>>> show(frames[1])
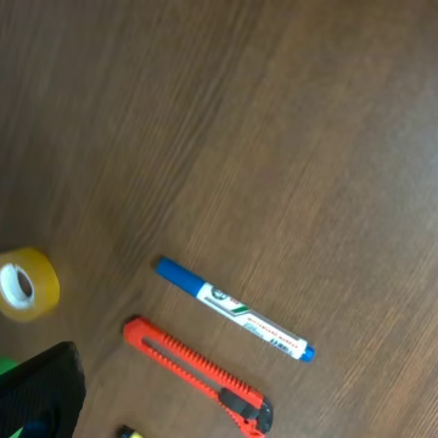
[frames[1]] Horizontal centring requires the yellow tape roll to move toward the right.
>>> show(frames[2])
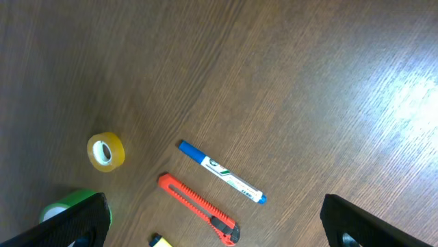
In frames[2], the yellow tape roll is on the left.
